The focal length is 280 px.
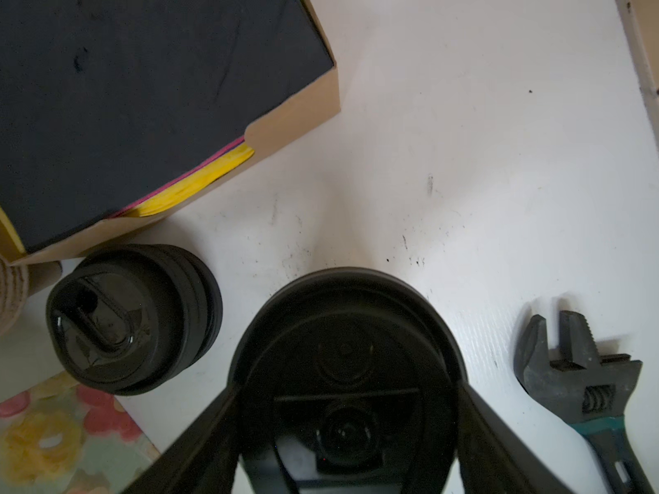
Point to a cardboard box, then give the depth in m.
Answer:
(299, 111), 0.167 m

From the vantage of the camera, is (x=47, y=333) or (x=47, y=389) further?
(x=47, y=333)

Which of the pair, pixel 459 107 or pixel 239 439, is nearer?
pixel 239 439

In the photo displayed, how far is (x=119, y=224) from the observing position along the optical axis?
0.171 meters

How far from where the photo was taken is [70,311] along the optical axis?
0.580 ft

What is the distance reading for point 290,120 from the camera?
172 millimetres

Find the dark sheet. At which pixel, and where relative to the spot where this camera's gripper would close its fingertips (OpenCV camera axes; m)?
(114, 85), offset (-0.125, -0.132, 0.063)

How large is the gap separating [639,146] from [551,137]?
0.226 ft

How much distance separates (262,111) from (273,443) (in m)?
0.143

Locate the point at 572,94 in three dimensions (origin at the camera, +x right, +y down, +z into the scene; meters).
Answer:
(0.184, -0.107, 0.197)

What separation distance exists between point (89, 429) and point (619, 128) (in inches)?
16.92

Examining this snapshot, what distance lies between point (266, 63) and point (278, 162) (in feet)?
0.219

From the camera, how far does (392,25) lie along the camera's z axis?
0.656ft

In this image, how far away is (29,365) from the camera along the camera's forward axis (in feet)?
0.734

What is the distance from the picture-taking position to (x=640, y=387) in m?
0.204

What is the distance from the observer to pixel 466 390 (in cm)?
8.7

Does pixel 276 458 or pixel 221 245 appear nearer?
pixel 276 458

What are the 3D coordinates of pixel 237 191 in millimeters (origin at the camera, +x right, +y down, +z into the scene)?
(-67, -39, 209)

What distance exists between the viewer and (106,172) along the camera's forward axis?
0.162 m
